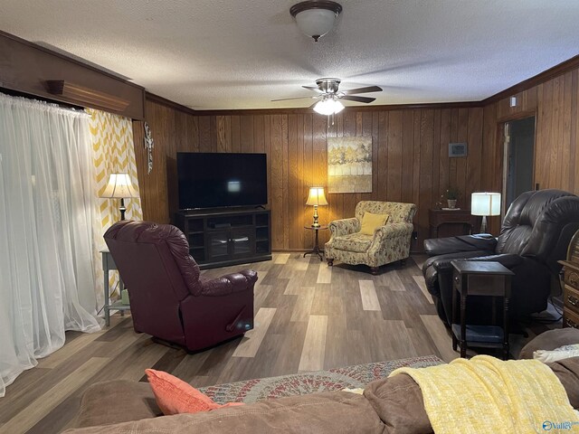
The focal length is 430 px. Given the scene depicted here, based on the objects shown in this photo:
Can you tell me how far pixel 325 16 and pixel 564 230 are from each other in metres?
2.55

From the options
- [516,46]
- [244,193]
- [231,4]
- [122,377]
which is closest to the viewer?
[231,4]

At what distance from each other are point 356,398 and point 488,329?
270cm

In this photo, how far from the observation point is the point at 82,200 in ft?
13.4

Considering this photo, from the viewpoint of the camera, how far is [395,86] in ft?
16.9

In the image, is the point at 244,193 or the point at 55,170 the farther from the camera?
the point at 244,193

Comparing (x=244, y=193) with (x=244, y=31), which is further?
(x=244, y=193)

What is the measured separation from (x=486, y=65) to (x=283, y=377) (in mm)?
3473

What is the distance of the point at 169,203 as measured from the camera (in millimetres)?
6309

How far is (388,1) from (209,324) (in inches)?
100

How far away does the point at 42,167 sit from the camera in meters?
3.55

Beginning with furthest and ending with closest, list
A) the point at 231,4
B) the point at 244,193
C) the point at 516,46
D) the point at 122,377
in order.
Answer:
1. the point at 244,193
2. the point at 516,46
3. the point at 122,377
4. the point at 231,4

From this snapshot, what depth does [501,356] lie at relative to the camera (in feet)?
10.4

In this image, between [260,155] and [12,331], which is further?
[260,155]

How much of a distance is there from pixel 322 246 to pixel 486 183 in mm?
2730

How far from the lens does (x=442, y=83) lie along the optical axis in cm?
504

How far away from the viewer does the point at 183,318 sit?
3.16 m

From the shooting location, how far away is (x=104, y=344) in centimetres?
356

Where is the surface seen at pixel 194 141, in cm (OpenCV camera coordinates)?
(-157, -125, 705)

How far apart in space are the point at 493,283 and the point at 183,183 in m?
4.43

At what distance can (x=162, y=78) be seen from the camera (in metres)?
4.49

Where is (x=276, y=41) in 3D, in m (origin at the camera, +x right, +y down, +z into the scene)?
(-0.10, -1.34, 3.26)

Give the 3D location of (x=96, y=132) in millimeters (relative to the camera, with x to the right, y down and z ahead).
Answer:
(-1949, -854, 4316)
